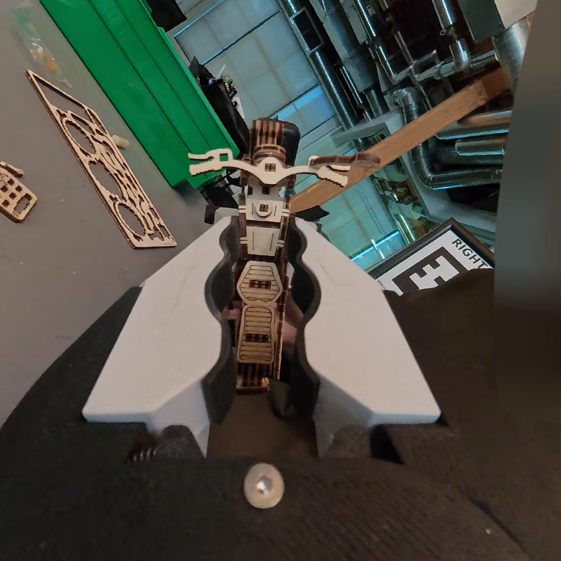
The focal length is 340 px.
Report the depth value at the spot at pixel (x=14, y=431). In metres, please. Roughly is fine. Digits only.
0.06

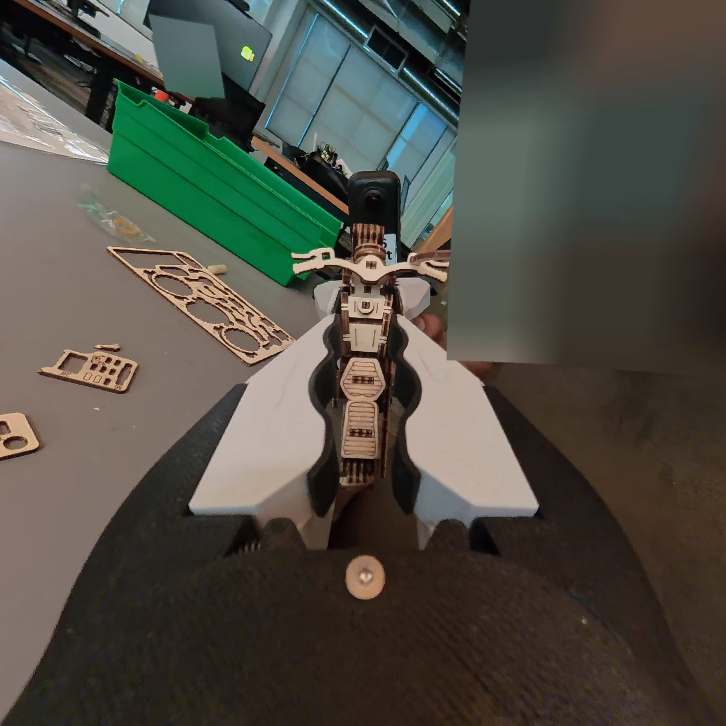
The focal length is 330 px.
Report the depth value at the spot at pixel (x=45, y=197). In metres, please. Roughly is fine. Digits only.
0.30

